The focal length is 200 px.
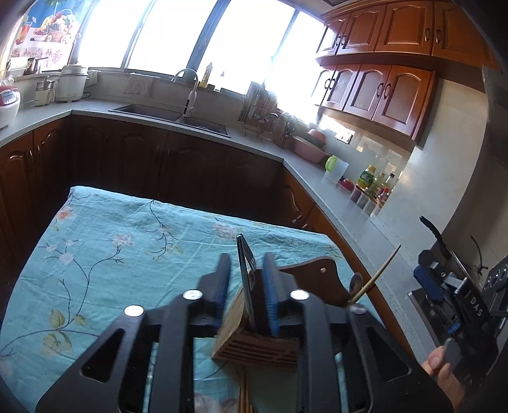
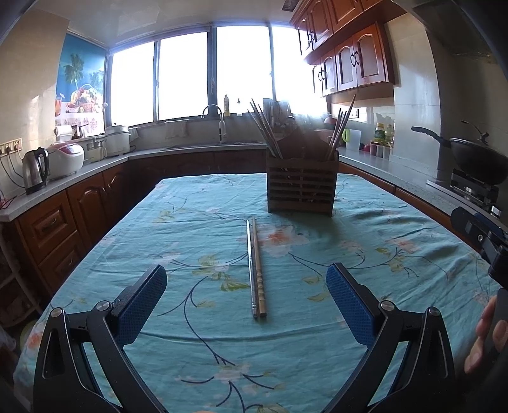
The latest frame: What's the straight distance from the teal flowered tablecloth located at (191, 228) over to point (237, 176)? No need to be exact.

Straight line: 0.37 meters.

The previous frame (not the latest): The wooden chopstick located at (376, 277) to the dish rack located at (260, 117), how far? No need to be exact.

Roughly 1.37 meters in a straight line.

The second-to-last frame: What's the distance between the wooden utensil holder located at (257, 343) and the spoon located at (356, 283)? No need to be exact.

Close to 0.14 meters.

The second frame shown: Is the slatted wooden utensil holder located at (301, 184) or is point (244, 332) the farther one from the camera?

My answer is the slatted wooden utensil holder located at (301, 184).

